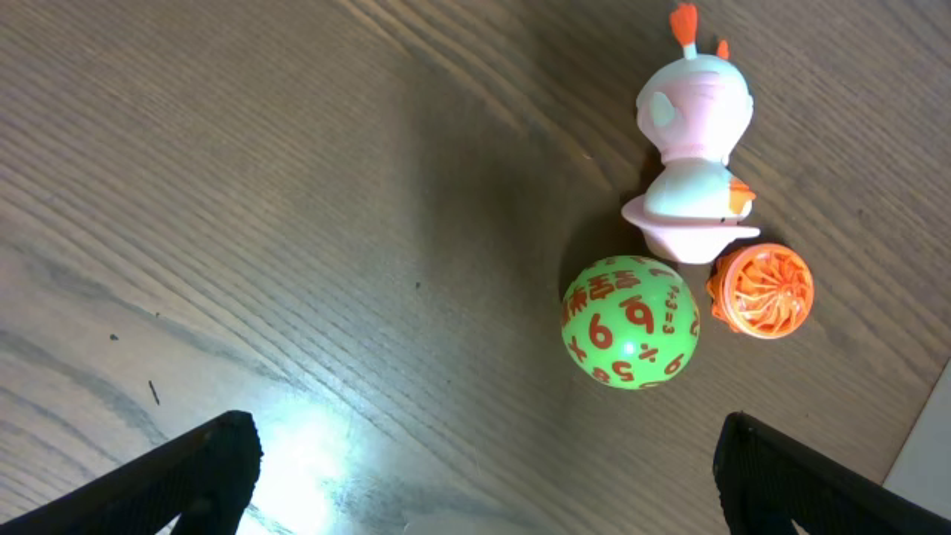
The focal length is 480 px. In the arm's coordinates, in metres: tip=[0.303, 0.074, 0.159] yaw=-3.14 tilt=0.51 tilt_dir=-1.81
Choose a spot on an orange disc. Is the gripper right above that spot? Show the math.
Orange disc: at (761, 289)
Spot straight below the gripper: (434, 340)
Error right in the image ≈ 0.174 m
Error up in the image ≈ 0.030 m
Image right, in the arm's axes = (cos(yaw), sin(yaw)) = (cos(-3.14), sin(-3.14)) = (-1.000, -0.002)
Image up, in the arm's axes = (-sin(yaw), cos(yaw)) = (0.002, -1.000)
Move = error right * image right + error up * image up = 0.174 * (-1.000, -0.002) + 0.030 * (0.002, -1.000) = (-0.174, -0.030) m
Goal = tip + move = (0.303, 0.074) + (-0.174, -0.030) = (0.129, 0.044) m
Distance to move = sqrt((-0.174)^2 + (-0.030)^2) = 0.177 m
Lined up (within 0.02 m)? 0.177 >= 0.02, so no
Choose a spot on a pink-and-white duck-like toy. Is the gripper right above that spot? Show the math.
Pink-and-white duck-like toy: at (694, 101)
Spot straight below the gripper: (434, 340)
Error right in the image ≈ 0.122 m
Error up in the image ≈ 0.121 m
Image right, in the arm's axes = (cos(yaw), sin(yaw)) = (cos(-3.14), sin(-3.14)) = (-1.000, -0.002)
Image up, in the arm's axes = (-sin(yaw), cos(yaw)) = (0.002, -1.000)
Move = error right * image right + error up * image up = 0.122 * (-1.000, -0.002) + 0.121 * (0.002, -1.000) = (-0.122, -0.121) m
Goal = tip + move = (0.303, 0.074) + (-0.122, -0.121) = (0.181, -0.047) m
Distance to move = sqrt((-0.122)^2 + (-0.121)^2) = 0.172 m
Lined up (within 0.02 m)? 0.172 >= 0.02, so no
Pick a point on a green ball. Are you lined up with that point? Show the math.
Green ball: at (629, 305)
Spot straight below the gripper: (434, 340)
Error right in the image ≈ 0.082 m
Error up in the image ≈ 0.022 m
Image right, in the arm's axes = (cos(yaw), sin(yaw)) = (cos(-3.14), sin(-3.14)) = (-1.000, -0.002)
Image up, in the arm's axes = (-sin(yaw), cos(yaw)) = (0.002, -1.000)
Move = error right * image right + error up * image up = 0.082 * (-1.000, -0.002) + 0.022 * (0.002, -1.000) = (-0.082, -0.022) m
Goal = tip + move = (0.303, 0.074) + (-0.082, -0.022) = (0.221, 0.052) m
Distance to move = sqrt((-0.082)^2 + (-0.022)^2) = 0.085 m
Lined up (within 0.02 m)? 0.085 >= 0.02, so no
